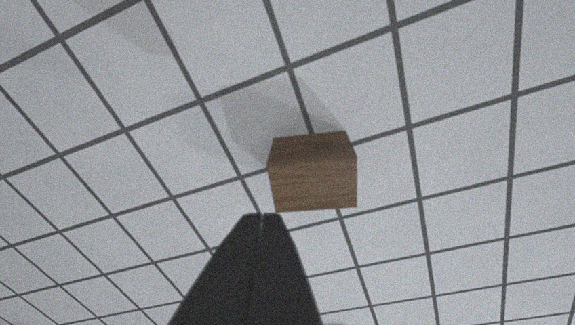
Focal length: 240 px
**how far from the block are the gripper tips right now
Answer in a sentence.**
It's 33 millimeters.

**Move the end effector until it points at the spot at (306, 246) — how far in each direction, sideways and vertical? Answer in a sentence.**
I'd say 24 millimeters right and 78 millimeters down.

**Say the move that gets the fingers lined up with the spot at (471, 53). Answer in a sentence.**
The move is 97 millimeters right and 53 millimeters up.

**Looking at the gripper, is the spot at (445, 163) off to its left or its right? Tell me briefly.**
The spot at (445, 163)? right.

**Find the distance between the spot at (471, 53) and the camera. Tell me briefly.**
Somewhere near 117 millimeters.

